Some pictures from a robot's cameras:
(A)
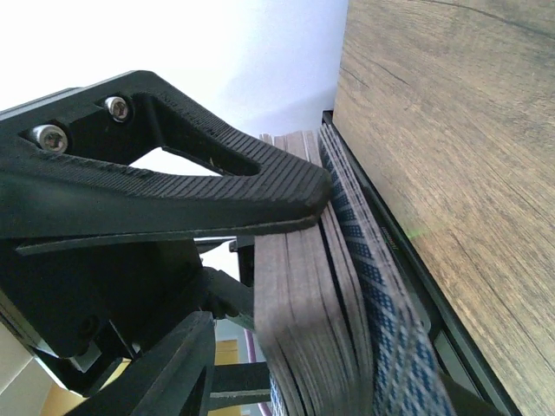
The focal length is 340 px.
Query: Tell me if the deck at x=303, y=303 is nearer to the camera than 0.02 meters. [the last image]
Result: No
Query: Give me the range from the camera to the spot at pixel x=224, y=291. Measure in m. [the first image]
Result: 0.146 meters
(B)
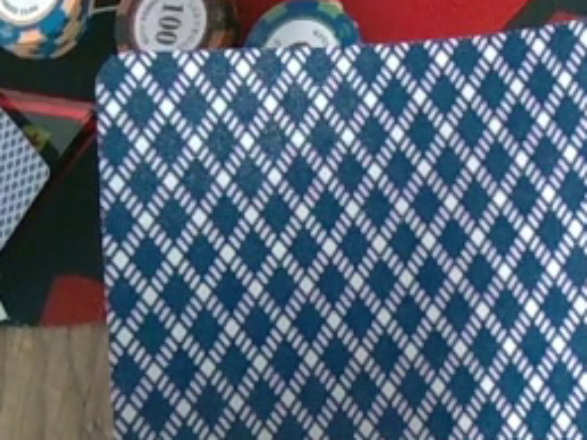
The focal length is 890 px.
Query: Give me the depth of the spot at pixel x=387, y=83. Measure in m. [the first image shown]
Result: 0.336 meters
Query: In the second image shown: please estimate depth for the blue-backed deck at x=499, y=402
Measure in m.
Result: 0.064 meters
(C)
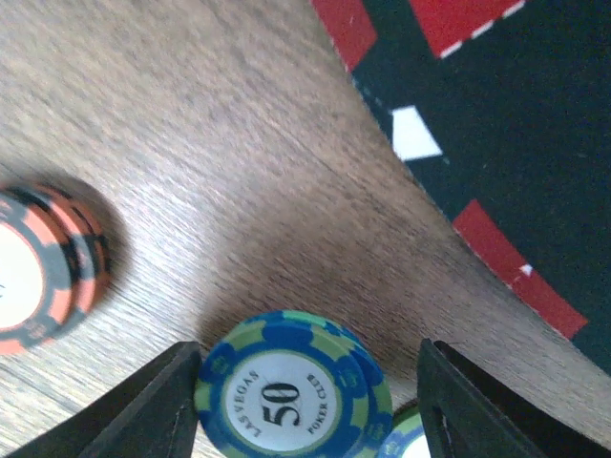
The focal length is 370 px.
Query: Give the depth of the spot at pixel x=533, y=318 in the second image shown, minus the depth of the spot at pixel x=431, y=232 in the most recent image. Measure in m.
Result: -0.029 meters
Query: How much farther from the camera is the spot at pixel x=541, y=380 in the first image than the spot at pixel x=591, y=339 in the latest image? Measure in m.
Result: 0.088 meters
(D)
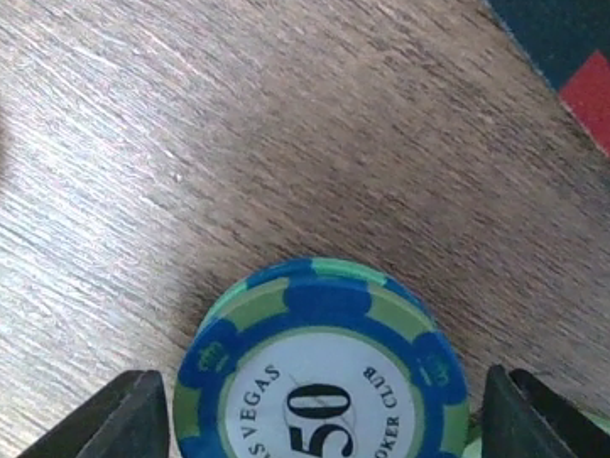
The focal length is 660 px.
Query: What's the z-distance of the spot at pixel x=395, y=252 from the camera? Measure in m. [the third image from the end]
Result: 0.068 meters
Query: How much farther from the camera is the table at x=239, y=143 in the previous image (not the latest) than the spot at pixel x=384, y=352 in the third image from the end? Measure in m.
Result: 0.022 meters
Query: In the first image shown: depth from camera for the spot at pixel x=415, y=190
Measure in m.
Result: 0.297 meters
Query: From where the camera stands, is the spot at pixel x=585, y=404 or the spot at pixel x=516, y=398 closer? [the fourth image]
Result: The spot at pixel x=516, y=398
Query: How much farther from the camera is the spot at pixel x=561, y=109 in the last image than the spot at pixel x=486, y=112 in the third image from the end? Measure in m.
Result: 0.028 meters
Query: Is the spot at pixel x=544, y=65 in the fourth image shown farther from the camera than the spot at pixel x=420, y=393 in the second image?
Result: Yes
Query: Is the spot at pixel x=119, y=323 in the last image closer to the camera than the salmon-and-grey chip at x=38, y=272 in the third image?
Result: No
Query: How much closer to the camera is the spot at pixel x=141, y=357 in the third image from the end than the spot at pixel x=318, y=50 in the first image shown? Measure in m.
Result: 0.434 meters
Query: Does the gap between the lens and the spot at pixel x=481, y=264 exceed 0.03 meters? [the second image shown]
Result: Yes
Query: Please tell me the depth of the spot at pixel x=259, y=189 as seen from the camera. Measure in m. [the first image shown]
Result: 0.071 meters
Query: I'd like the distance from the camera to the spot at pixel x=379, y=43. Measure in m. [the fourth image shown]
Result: 0.091 meters
